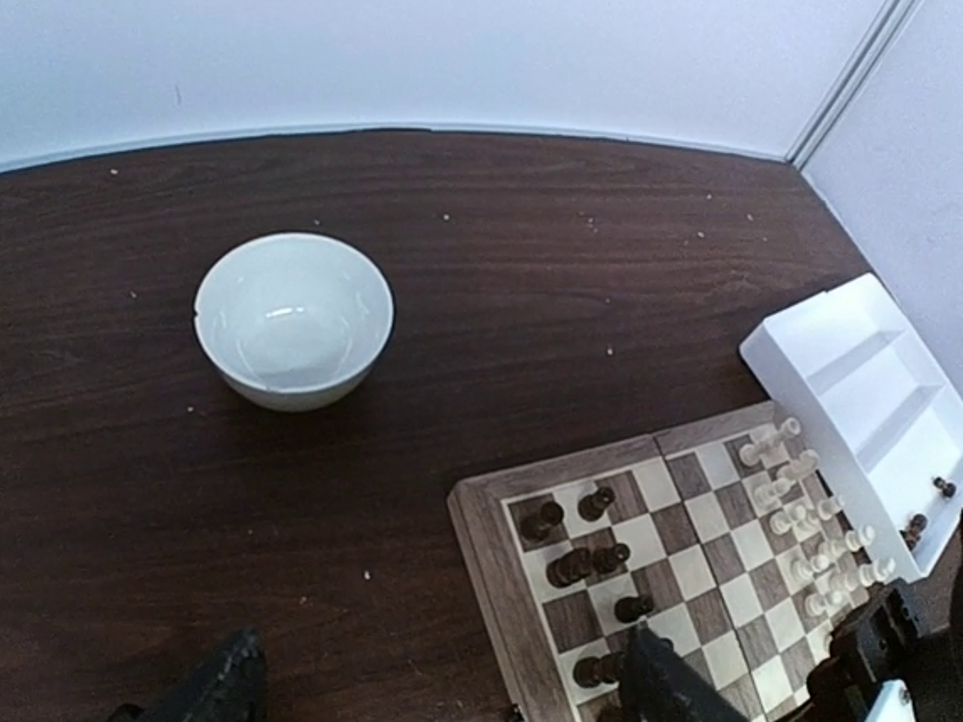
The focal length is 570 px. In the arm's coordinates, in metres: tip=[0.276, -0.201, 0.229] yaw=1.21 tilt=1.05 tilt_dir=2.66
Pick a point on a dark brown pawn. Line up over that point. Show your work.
Dark brown pawn: at (546, 519)
Where the gripper would land: (364, 695)
Error right in the picture ≈ 0.086 m
Error up in the picture ≈ 0.091 m
Picture right, in the arm's axes = (cos(yaw), sin(yaw)) = (cos(1.21), sin(1.21)) = (0.353, 0.936)
Picture up, in the arm's axes = (-sin(yaw), cos(yaw)) = (-0.936, 0.353)
Move = error right · picture right + error up · picture up = 0.086 · (0.353, 0.936) + 0.091 · (-0.936, 0.353) = (-0.055, 0.113) m
New position = tip + move = (0.276, -0.201) + (-0.055, 0.113) = (0.221, -0.088) m
Length of the move = √((-0.055)² + 0.113²) = 0.126 m
Lined up before moving (within 0.02 m)? 0.126 ≥ 0.02, so no
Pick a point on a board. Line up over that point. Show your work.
Board: at (706, 557)
Where the gripper would land: (364, 695)
Error right in the picture ≈ 0.208 m
Error up in the picture ≈ 0.076 m
Picture right, in the arm's axes = (cos(yaw), sin(yaw)) = (cos(1.21), sin(1.21)) = (0.353, 0.936)
Picture up, in the arm's axes = (-sin(yaw), cos(yaw)) = (-0.936, 0.353)
Move = error right · picture right + error up · picture up = 0.208 · (0.353, 0.936) + 0.076 · (-0.936, 0.353) = (0.002, 0.222) m
New position = tip + move = (0.276, -0.201) + (0.002, 0.222) = (0.278, 0.021) m
Length of the move = √(0.002² + 0.222²) = 0.222 m
Lined up before moving (within 0.02 m)? 0.222 ≥ 0.02, so no
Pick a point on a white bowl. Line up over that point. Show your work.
White bowl: at (295, 308)
Where the gripper would land: (364, 695)
Error right in the picture ≈ -0.064 m
Error up in the picture ≈ 0.231 m
Picture right, in the arm's axes = (cos(yaw), sin(yaw)) = (cos(1.21), sin(1.21)) = (0.353, 0.936)
Picture up, in the arm's axes = (-sin(yaw), cos(yaw)) = (-0.936, 0.353)
Move = error right · picture right + error up · picture up = -0.064 · (0.353, 0.936) + 0.231 · (-0.936, 0.353) = (-0.239, 0.022) m
New position = tip + move = (0.276, -0.201) + (-0.239, 0.022) = (0.037, -0.179) m
Length of the move = √((-0.239)² + 0.022²) = 0.240 m
Lined up before moving (within 0.02 m)? 0.240 ≥ 0.02, so no
